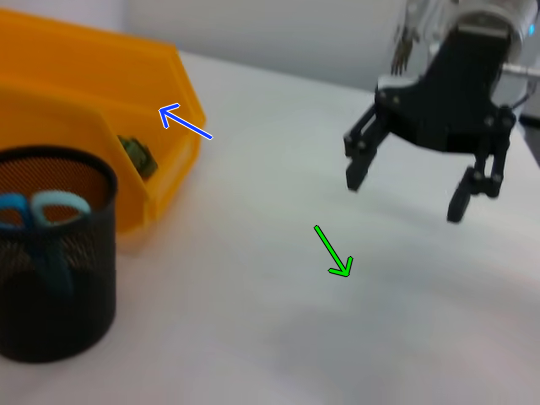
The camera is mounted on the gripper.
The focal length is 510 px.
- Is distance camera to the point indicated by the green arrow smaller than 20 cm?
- nope
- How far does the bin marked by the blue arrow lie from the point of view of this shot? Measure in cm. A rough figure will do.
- approx. 46 cm
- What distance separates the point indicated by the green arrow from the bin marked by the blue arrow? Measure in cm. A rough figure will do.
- approx. 22 cm
